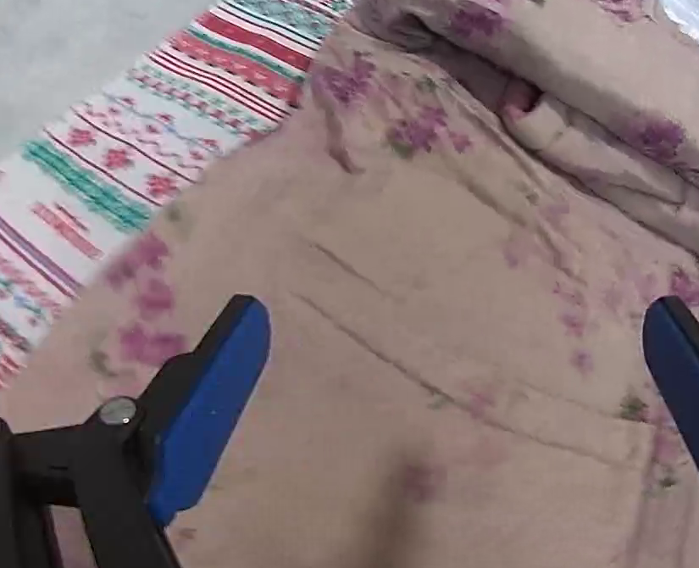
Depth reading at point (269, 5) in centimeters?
29.7 centimetres.
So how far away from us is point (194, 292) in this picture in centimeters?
17.0 centimetres.
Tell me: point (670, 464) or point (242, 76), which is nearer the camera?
Point (670, 464).
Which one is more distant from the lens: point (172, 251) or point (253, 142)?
Point (253, 142).
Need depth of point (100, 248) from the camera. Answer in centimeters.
19.6 centimetres.
